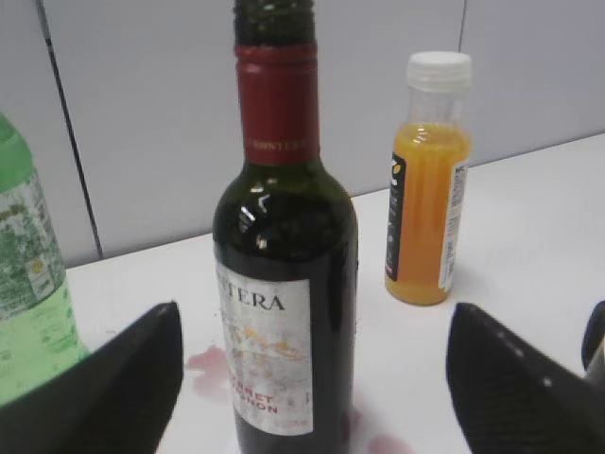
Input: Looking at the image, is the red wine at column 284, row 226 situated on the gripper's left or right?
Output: left
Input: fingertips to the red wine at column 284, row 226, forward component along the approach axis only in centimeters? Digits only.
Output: 6.9
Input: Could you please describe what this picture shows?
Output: A dark wine bottle with a red neck stands on a white surface, with a small bottle of orange liquid behind it to the right, a green bottle partly in view on the left, and dark gripper fingers at the bottom edge.
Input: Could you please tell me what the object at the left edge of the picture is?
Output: It is a translucent green bottle, only partly in view.
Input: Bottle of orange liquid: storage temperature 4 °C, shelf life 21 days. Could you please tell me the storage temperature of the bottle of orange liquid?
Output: Its storage temperature is 4 °C.
